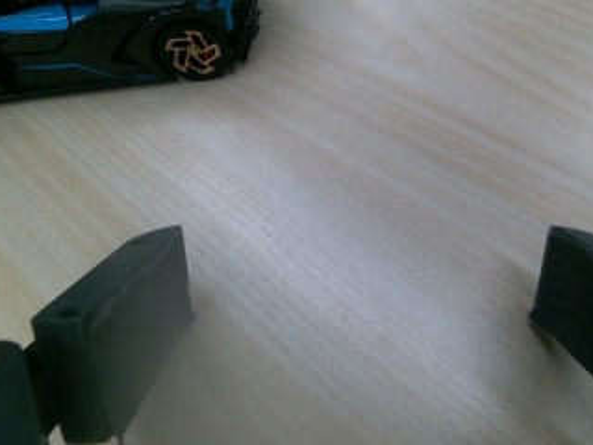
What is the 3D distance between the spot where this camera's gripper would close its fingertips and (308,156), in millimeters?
31

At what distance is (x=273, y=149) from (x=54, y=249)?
0.067 meters

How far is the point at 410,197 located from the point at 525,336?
4.6 centimetres

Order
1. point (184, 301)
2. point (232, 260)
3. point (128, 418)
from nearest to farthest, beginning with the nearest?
point (128, 418)
point (184, 301)
point (232, 260)

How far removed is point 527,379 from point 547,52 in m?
0.113

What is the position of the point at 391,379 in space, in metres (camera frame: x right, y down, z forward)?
(0.022, 0.036, 0.092)

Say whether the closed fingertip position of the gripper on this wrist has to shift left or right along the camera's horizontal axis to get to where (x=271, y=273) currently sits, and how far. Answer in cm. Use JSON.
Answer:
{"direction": "left", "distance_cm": 2.3}

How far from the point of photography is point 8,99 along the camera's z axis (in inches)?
5.50

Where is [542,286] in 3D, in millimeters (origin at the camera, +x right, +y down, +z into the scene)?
(53, 14, 82)

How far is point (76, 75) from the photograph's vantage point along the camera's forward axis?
5.31 inches

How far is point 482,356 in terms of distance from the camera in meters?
0.092

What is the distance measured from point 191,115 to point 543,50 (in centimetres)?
12.5

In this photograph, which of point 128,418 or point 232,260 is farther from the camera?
point 232,260

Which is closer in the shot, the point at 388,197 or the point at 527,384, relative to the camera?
the point at 527,384

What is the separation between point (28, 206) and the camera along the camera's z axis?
0.121m

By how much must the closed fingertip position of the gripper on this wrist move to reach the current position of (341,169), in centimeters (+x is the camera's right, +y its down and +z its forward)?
(-0.3, -2.2, 0.8)

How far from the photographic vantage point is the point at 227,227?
11.3 cm

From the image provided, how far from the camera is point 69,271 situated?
0.111 m

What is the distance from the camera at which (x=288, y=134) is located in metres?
0.126

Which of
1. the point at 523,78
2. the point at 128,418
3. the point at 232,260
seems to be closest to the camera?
the point at 128,418

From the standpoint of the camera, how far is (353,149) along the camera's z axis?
0.401 feet

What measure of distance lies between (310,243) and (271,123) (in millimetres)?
44

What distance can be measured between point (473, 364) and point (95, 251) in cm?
10.1

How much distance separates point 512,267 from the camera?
101mm

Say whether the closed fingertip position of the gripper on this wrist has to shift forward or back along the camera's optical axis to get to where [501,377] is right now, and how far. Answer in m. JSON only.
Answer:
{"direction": "back", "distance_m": 0.022}

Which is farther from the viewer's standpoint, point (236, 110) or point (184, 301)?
point (236, 110)

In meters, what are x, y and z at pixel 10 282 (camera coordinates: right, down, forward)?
(-0.075, 0.016, 0.110)
